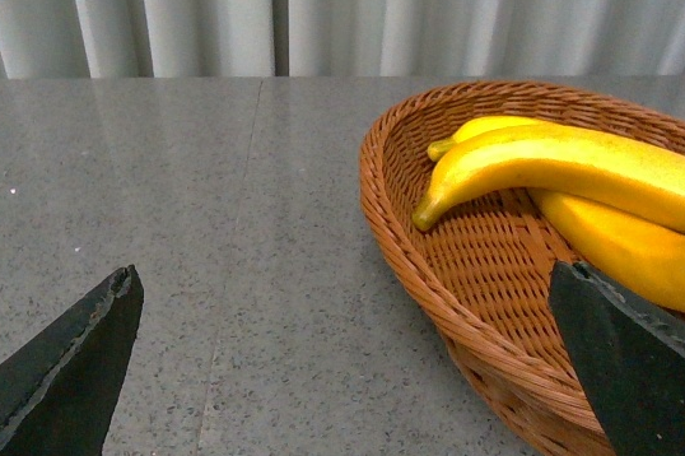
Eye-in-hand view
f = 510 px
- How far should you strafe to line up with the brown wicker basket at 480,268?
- Estimate: 11.0 cm to the right.
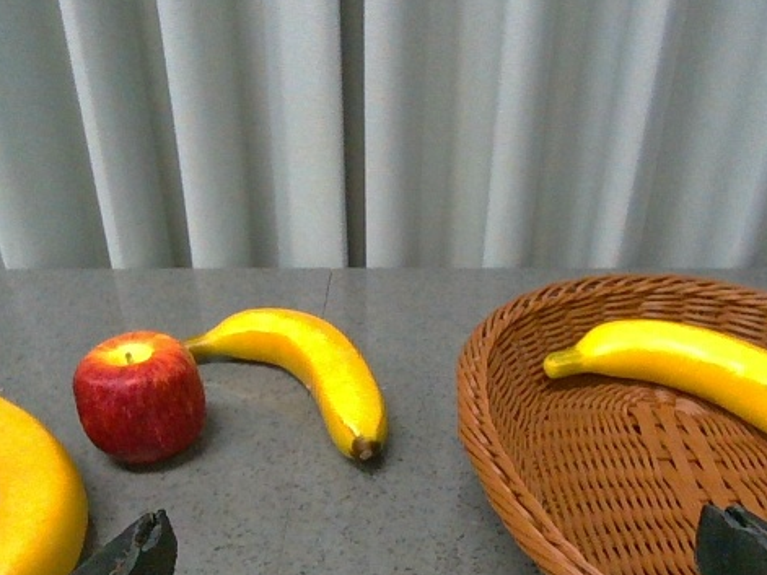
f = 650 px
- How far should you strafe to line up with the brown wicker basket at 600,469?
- Estimate: 11.5 cm to the right.
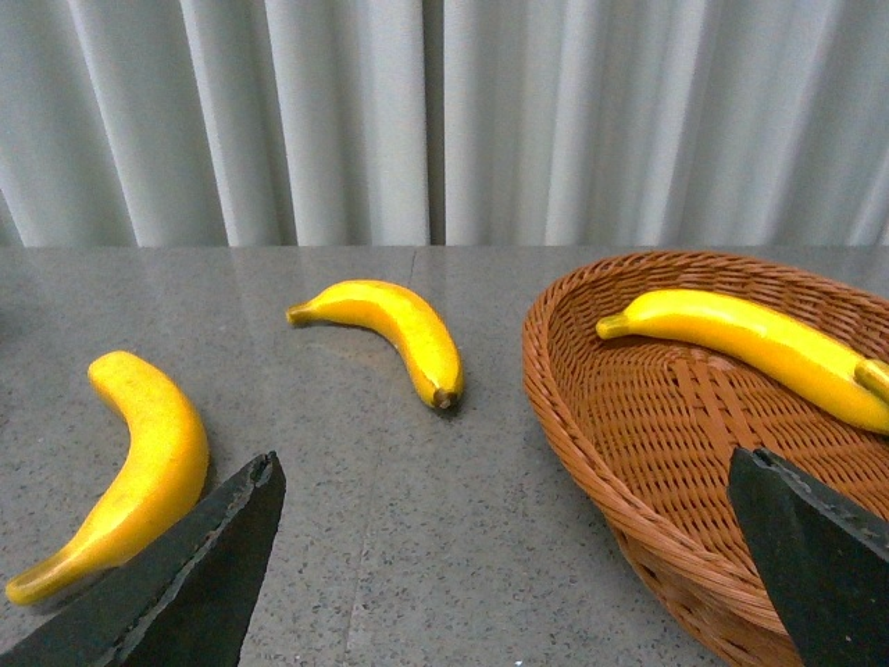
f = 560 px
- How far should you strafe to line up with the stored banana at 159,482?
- Estimate: 14.6 cm to the left.
